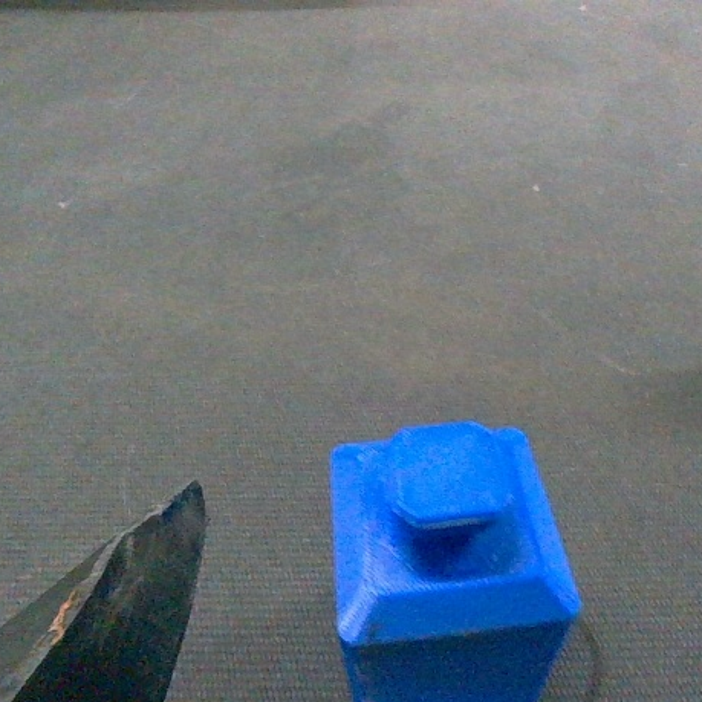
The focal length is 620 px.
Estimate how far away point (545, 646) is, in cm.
12.3
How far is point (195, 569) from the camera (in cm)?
10.0
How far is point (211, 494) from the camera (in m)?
0.222
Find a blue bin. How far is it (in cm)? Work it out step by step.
Location: (458, 595)
Edges: (336, 589), (569, 566)
Size in the image = √((569 − 336)² + (589 − 566)²) = 234 px
Actual size ≈ 4.4 cm
Distance from the camera = focal length × actual size / size in the image = 620 × 4.4 / 234 = 11.7 cm
